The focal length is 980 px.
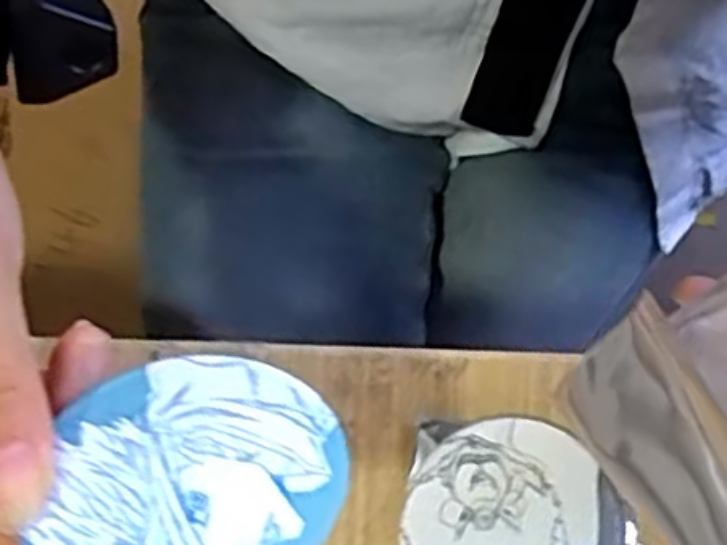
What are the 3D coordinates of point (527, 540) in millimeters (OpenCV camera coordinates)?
(47, 75, 281)

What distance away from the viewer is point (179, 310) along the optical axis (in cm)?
43.2

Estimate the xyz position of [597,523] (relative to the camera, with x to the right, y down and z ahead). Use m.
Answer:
(0.067, 0.071, 0.282)

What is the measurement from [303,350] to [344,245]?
0.137 meters

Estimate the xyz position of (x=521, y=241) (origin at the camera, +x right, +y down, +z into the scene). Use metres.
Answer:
(0.077, -0.016, 0.473)

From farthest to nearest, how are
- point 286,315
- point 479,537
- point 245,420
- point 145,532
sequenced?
point 286,315 > point 479,537 > point 245,420 > point 145,532

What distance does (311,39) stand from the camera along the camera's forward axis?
0.427m

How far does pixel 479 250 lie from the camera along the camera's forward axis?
1.585 feet

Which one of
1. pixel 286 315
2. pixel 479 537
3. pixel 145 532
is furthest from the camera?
pixel 286 315

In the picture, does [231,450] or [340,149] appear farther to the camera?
[340,149]

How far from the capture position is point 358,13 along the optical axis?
1.363 feet

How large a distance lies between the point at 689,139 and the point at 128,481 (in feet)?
1.139

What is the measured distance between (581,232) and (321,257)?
13.2 centimetres

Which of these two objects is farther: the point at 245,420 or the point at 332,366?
the point at 332,366

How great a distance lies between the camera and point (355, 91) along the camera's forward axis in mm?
434

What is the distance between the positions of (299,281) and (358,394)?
13.3 cm

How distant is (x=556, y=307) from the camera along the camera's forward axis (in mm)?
487

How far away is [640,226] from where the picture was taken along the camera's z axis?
48.5 cm

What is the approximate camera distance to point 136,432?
8.34 inches

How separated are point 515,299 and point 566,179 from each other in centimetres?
6.4

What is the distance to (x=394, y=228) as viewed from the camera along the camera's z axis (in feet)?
1.511

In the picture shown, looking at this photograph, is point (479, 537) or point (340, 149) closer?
point (479, 537)

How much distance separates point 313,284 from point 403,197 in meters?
0.070
